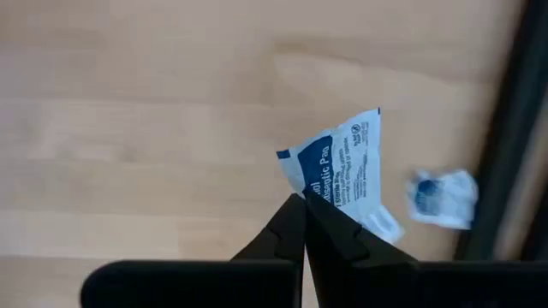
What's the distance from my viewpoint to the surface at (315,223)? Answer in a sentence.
Its depth is about 82mm.
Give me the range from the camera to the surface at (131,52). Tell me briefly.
182mm from the camera.
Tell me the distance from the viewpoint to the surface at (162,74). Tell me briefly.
Approximately 187mm.
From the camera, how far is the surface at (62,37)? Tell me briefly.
Estimated at 179mm.
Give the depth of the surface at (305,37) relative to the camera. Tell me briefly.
Estimated at 179mm.
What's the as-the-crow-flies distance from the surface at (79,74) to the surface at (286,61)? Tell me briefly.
Somewhere around 141mm.
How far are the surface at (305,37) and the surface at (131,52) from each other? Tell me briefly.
Roughly 115mm.
